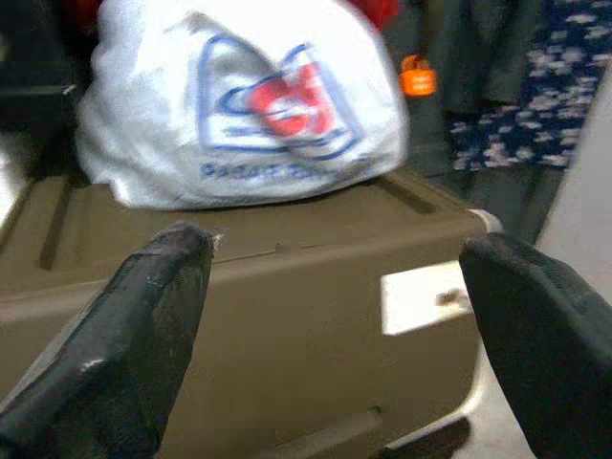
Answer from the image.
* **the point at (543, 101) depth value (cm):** 97.0
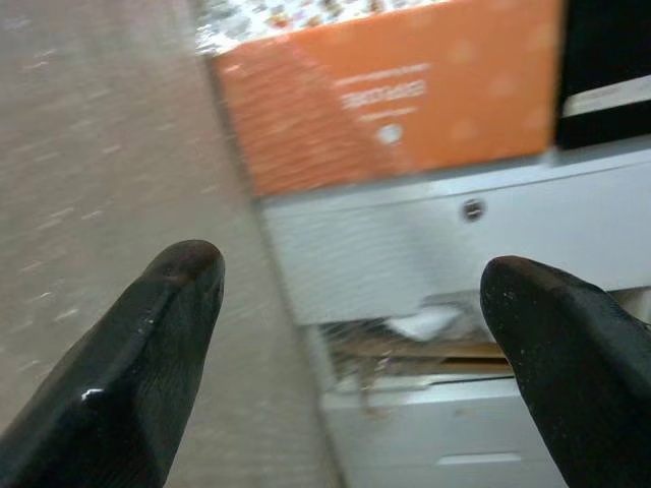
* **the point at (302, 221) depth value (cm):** 39.4
